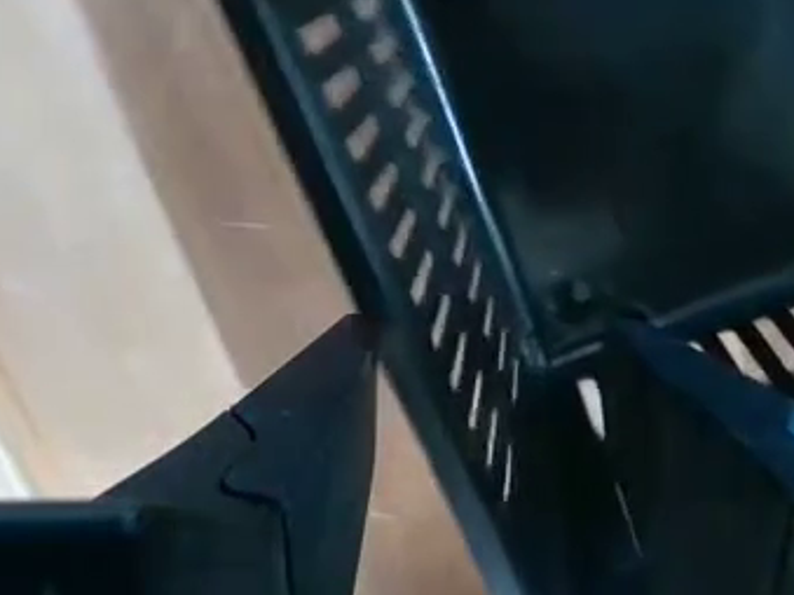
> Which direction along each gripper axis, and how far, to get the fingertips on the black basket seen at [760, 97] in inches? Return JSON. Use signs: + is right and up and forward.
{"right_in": 2.0, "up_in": 1.0, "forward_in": 1.7}
